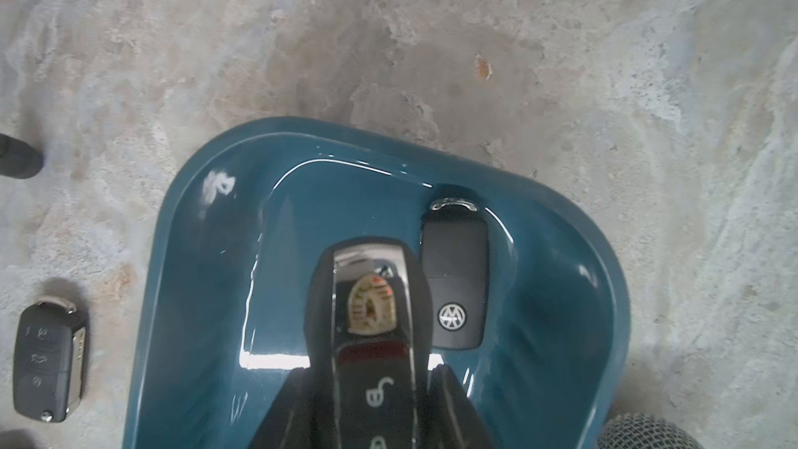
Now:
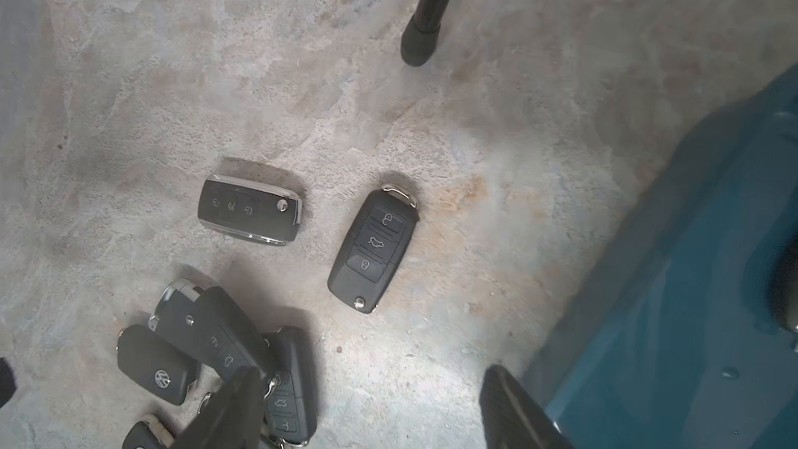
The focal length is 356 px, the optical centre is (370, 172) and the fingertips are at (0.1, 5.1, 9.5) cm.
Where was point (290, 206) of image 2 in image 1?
out of view
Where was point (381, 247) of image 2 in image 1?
[45, 361]
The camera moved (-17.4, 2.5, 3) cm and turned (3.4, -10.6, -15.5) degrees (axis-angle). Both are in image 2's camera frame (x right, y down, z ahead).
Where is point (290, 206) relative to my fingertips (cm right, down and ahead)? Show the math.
Same point in image 1: out of view, so can't triangulate
Estimated depth ~ 22.1 cm
Right of the camera ~ -4.9 cm
Down from the camera ~ 1.9 cm
Offset = (right, down, depth) - fingertips = (-4.9, 1.9, 22.1) - (0.1, 5.1, 9.5) = (-5.0, -3.2, 12.6) cm
Would the fingertips close on that exact spot? no
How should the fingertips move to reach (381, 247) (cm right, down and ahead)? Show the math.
Same point in image 1: (45, 361)
Lens distortion: small
Without the rotation = (45, 361) rotated by (-3.4, 10.6, 15.5) degrees = (109, 284)
Disparity in x = 109 - 381 = -272 px
Pixels from centre = 109 - 370 = -261 px
Depth = (focal length * move right - pixels from centre * move ahead) / disparity = (356 * (-17.4) - (-261) * 3) / (-272) = (-6194.4 - (-783)) / (-272) = -5411.4 / (-272) = 19.9 cm
Right of the camera ~ 0.6 cm
Down from the camera ~ 3.9 cm
Offset = (right, down, depth) - fingertips = (0.6, 3.9, 19.9) - (0.1, 5.1, 9.5) = (0.5, -1.2, 10.4) cm
Would the fingertips close on that exact spot? no
